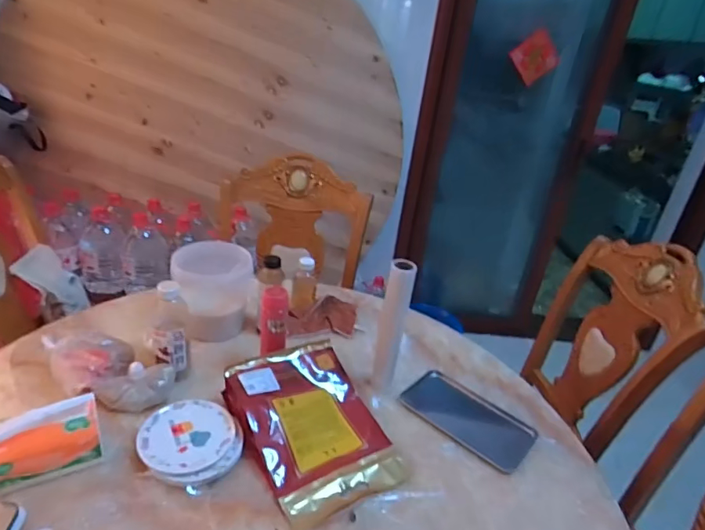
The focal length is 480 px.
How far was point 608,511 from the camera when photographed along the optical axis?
82.5 cm

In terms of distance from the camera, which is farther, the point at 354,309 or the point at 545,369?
the point at 545,369

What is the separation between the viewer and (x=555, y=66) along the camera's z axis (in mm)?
1994

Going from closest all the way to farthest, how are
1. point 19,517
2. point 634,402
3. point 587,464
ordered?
1. point 19,517
2. point 587,464
3. point 634,402

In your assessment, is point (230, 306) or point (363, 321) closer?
point (230, 306)

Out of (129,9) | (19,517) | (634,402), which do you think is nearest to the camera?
(19,517)

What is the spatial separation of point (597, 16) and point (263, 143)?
1425 mm

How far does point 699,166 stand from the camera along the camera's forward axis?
6.737 ft

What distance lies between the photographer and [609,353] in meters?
1.253

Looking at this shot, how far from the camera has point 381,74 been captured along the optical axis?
6.213 feet

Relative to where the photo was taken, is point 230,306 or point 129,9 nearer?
point 230,306

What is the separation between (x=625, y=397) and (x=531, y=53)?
4.411 feet

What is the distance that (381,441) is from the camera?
908mm

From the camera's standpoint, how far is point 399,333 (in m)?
0.942

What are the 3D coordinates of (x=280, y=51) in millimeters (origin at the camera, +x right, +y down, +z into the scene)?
(-280, -834, 1857)

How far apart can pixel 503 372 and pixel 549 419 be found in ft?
0.481

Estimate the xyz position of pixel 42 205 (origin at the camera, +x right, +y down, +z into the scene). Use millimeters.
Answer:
(-1185, -226, 1817)

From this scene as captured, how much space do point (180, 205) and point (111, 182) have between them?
0.960ft

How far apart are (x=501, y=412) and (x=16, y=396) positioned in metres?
0.949

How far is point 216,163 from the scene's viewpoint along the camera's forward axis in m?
2.040

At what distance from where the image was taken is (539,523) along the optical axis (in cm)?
77.8

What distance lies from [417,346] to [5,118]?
177.9 cm

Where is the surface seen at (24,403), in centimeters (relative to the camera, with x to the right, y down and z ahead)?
(-59.4, 25.1, 86.1)
